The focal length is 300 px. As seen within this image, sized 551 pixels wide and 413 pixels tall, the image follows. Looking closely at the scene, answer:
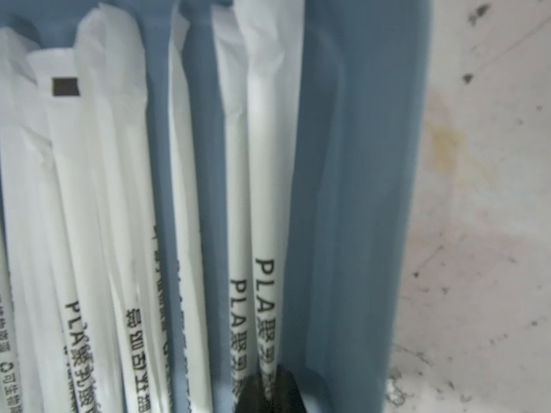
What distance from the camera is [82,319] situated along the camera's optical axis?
96 millimetres

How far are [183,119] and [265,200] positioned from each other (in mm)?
32

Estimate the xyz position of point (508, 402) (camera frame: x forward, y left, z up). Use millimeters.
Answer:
(93, -71, -56)

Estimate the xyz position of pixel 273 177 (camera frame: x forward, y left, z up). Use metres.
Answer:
(0.084, 0.001, 0.007)

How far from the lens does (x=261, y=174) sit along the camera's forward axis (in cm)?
8.3

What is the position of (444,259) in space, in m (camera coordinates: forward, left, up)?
(0.089, -0.049, -0.014)

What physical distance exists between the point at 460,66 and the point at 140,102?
0.286 feet

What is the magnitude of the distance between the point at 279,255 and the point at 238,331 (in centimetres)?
2.9

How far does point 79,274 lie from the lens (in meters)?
0.093

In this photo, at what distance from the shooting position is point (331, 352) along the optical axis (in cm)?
9.9

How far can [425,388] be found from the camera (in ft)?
0.315

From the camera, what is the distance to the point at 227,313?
0.329 feet

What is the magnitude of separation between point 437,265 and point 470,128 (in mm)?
36

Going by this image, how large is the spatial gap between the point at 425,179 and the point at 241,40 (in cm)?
6.1

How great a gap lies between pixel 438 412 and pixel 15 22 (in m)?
0.170

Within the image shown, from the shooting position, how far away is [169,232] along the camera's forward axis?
96mm

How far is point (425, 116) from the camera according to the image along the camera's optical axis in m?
0.085

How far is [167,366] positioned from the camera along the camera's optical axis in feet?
0.343
